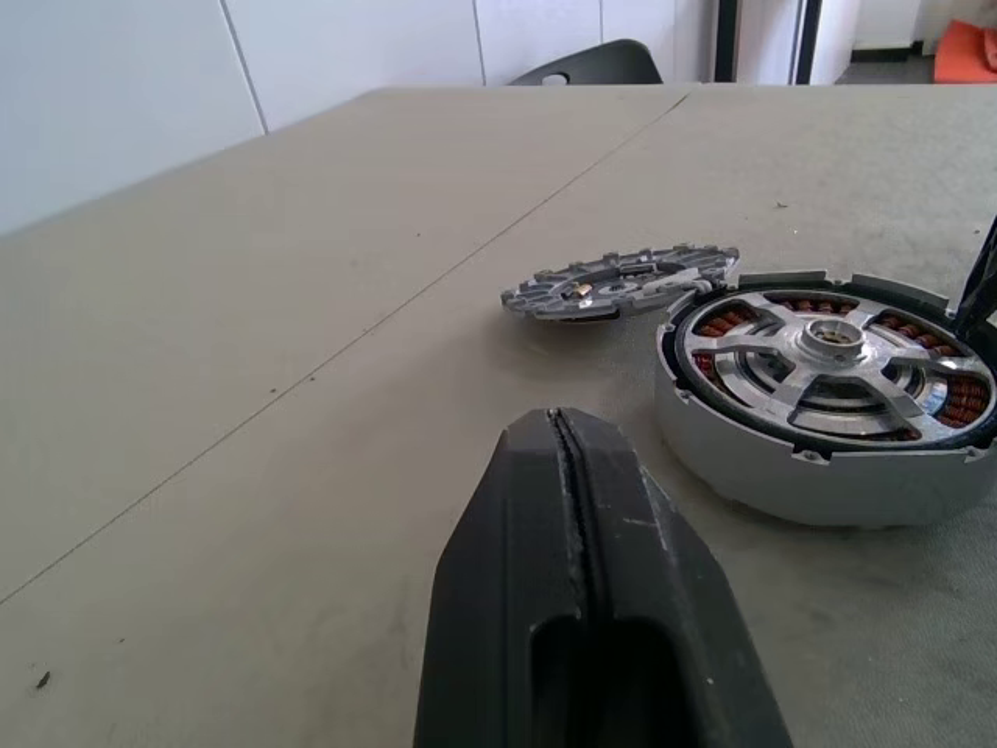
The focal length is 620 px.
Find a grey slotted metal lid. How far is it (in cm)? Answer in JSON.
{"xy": [642, 281], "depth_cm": 23.1}
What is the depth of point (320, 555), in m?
0.169
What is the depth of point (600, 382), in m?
0.213
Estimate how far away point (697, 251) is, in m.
0.234
